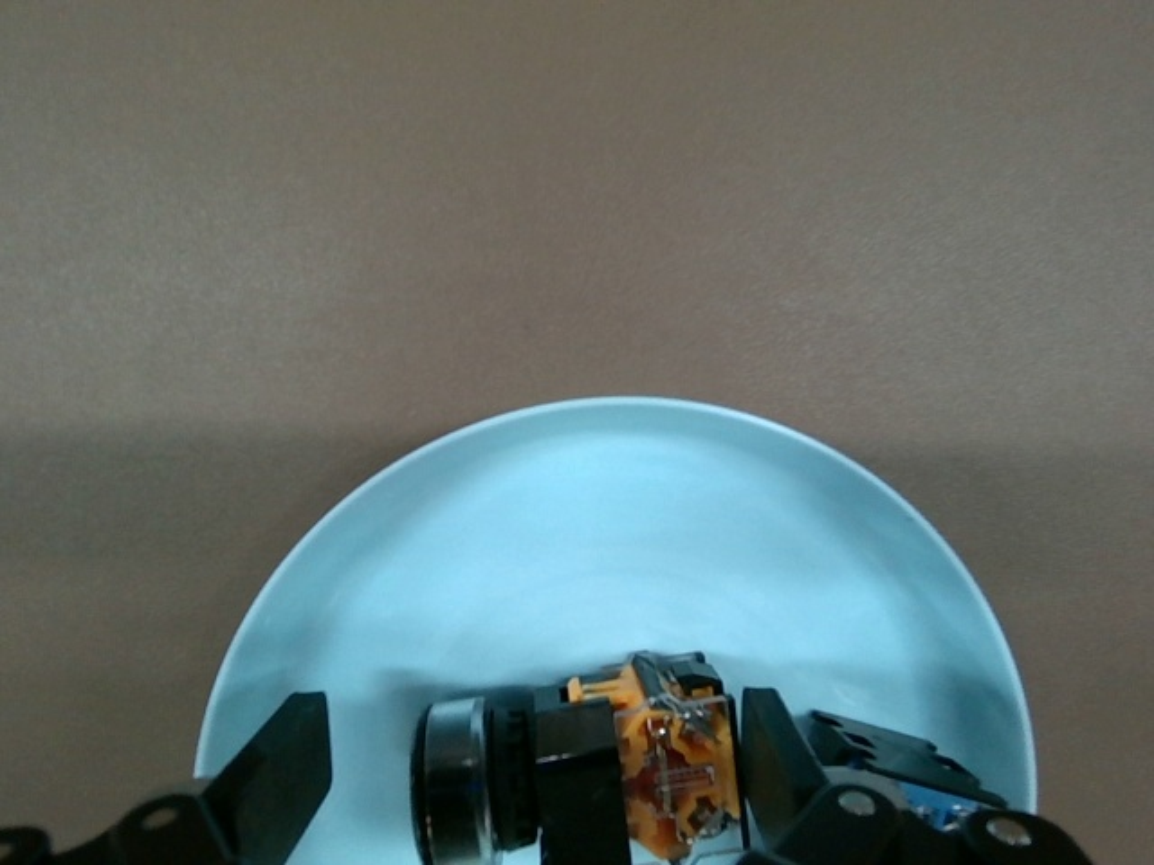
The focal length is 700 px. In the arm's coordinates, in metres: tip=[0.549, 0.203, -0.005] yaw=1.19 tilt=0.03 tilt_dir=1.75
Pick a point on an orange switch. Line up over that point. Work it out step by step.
Orange switch: at (577, 777)
Going straight down, the gripper lands at: (539, 703)
Error right in the picture: about 0.008 m
Error up in the picture: about 0.002 m
Picture right, in the arm's axes = (cos(yaw), sin(yaw)) = (cos(1.19), sin(1.19)) = (0.372, 0.928)
Picture up, in the arm's axes = (-sin(yaw), cos(yaw)) = (-0.928, 0.372)
Move = error right * picture right + error up * picture up = 0.008 * (0.372, 0.928) + 0.002 * (-0.928, 0.372) = (0.001, 0.008) m
New position = tip + move = (0.549, 0.203) + (0.001, 0.008) = (0.550, 0.211) m
Length of the move = sqrt(0.001^2 + 0.008^2) = 0.008 m
Lined up to begin with (within 0.02 m)? 0.008 < 0.02, so yes
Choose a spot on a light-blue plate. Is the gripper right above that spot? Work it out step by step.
Light-blue plate: at (615, 543)
Going straight down, the gripper lands at: (539, 703)
Error right in the picture: about 0.018 m
Error up in the picture: about 0.038 m
Picture right, in the arm's axes = (cos(yaw), sin(yaw)) = (cos(1.19), sin(1.19)) = (0.372, 0.928)
Picture up, in the arm's axes = (-sin(yaw), cos(yaw)) = (-0.928, 0.372)
Move = error right * picture right + error up * picture up = 0.018 * (0.372, 0.928) + 0.038 * (-0.928, 0.372) = (-0.029, 0.031) m
New position = tip + move = (0.549, 0.203) + (-0.029, 0.031) = (0.520, 0.234) m
Length of the move = sqrt((-0.029)^2 + 0.031^2) = 0.042 m
Lined up (within 0.02 m)? 0.042 >= 0.02, so no
